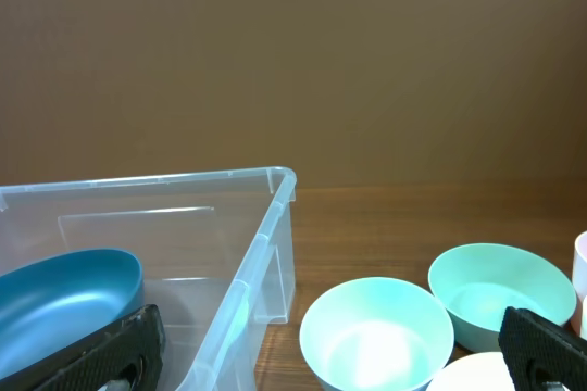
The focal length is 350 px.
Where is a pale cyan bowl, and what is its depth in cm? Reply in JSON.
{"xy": [377, 329], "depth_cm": 32.6}
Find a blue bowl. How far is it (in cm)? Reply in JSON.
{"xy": [65, 294], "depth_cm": 37.4}
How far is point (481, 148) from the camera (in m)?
0.59
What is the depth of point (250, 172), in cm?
36.1
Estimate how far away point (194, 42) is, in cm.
55.1
